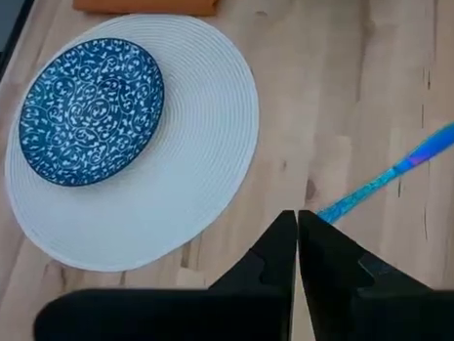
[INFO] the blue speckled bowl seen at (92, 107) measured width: 8.5 in
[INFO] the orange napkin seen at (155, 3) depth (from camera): 18.4 in
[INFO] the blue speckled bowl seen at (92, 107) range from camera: 17.2 in
